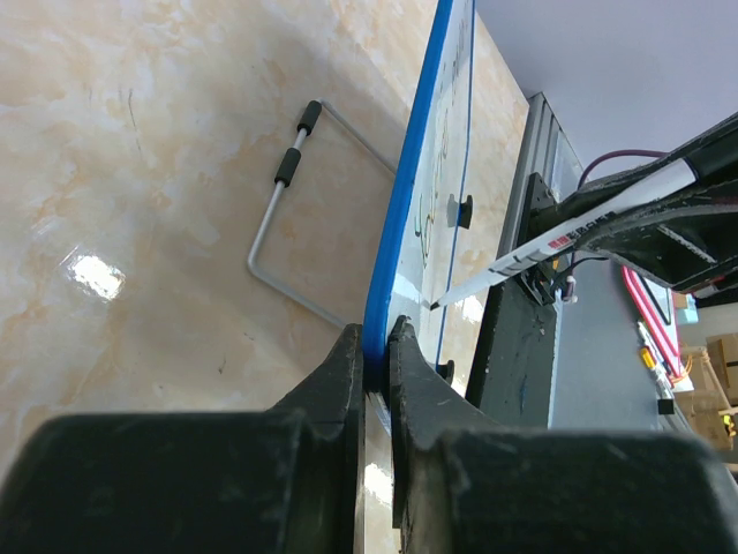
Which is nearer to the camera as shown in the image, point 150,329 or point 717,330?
point 150,329

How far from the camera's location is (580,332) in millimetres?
608

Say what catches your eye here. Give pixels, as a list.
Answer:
- bent metal wire stand (270,212)

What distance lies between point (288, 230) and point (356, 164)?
3.73 inches

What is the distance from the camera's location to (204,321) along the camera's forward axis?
22.5cm

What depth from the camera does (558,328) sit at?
551 mm

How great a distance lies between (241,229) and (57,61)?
0.112 m

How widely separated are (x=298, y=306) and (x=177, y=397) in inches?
3.45

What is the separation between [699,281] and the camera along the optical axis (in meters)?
0.217

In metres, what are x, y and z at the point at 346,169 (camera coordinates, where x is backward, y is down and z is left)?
(-0.335, -0.081, 0.021)

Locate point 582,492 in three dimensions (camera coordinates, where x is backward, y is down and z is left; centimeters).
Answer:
(-3.0, 1.5, -1.4)

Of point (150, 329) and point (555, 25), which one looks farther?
point (555, 25)

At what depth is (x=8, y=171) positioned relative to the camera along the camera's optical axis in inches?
7.04

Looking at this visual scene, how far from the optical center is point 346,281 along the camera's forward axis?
0.307 metres

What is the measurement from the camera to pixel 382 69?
0.404 m

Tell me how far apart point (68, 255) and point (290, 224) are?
0.404ft

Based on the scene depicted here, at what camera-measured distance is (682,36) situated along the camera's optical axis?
0.619 meters

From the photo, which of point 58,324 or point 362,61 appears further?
point 362,61
